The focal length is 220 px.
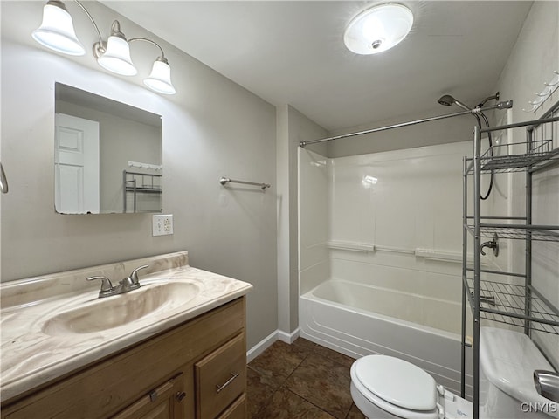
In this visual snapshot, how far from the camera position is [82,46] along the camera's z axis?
3.21ft

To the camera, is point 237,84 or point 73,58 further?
point 237,84

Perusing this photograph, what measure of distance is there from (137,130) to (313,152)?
1733mm

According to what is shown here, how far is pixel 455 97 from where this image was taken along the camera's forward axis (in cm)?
198

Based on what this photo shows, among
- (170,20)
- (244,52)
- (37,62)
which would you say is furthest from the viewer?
(244,52)

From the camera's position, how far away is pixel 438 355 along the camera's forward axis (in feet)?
5.20

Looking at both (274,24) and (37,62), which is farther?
(274,24)

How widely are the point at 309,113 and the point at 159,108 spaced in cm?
152

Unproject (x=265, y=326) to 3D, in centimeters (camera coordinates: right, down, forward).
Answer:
(-12, 106, 202)

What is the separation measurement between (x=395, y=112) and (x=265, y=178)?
154 centimetres

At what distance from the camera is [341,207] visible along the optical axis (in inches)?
109

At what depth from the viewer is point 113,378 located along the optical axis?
0.65 meters

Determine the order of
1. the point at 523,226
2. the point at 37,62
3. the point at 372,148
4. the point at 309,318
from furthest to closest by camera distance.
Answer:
the point at 372,148
the point at 309,318
the point at 37,62
the point at 523,226

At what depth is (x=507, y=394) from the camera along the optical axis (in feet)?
2.35

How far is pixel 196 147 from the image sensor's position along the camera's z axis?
58.8 inches

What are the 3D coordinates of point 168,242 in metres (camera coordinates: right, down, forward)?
(-0.67, 0.20, 1.33)

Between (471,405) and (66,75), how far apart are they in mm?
2369

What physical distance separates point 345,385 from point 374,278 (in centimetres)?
122

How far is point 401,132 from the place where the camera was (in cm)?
245

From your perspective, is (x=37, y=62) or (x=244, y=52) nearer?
(x=37, y=62)

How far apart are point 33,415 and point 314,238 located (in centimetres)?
220

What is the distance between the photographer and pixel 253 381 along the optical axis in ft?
5.33

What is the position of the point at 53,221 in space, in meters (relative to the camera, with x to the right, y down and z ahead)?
(-0.95, 0.05, 0.94)
